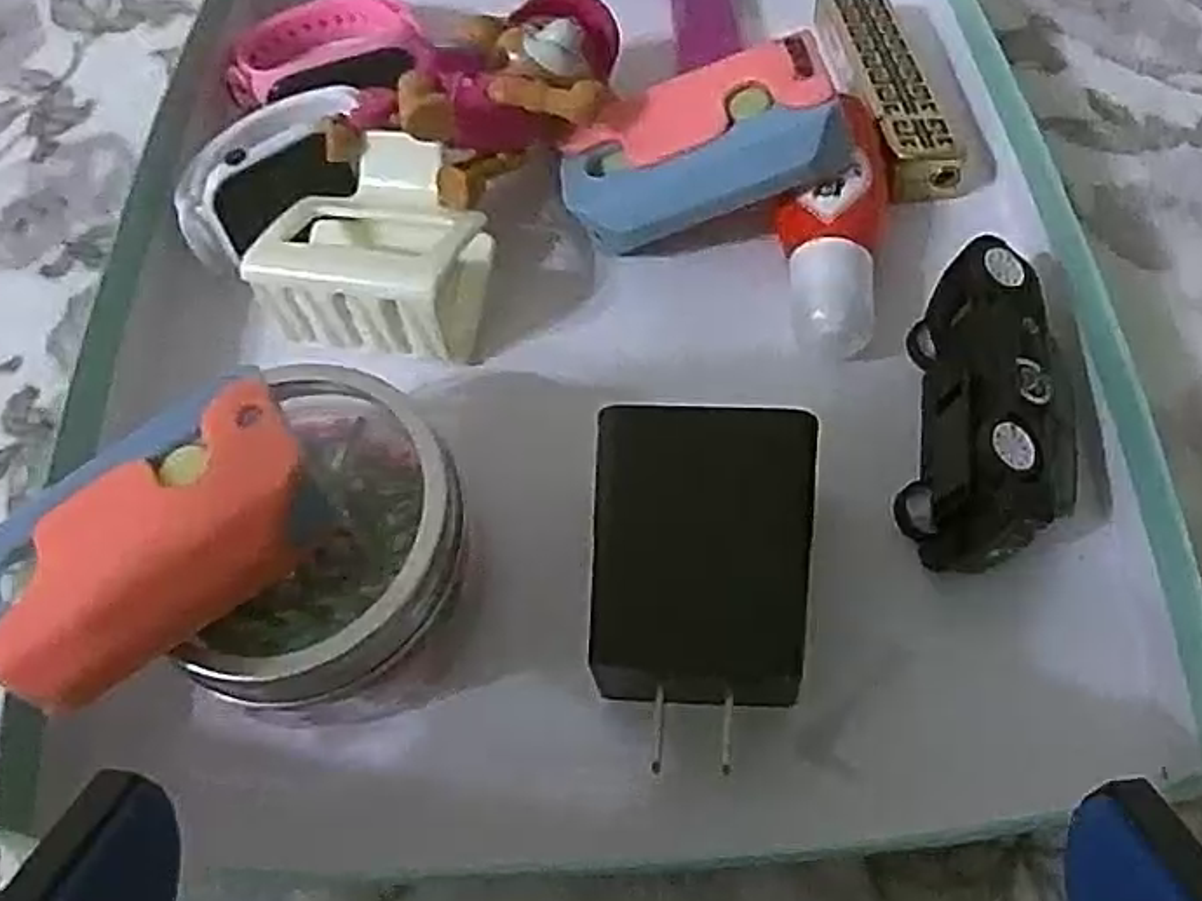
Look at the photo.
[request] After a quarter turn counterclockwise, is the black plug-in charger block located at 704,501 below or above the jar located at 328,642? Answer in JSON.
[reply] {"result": "above"}
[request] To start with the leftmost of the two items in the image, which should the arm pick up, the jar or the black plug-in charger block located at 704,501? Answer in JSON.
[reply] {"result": "the jar"}
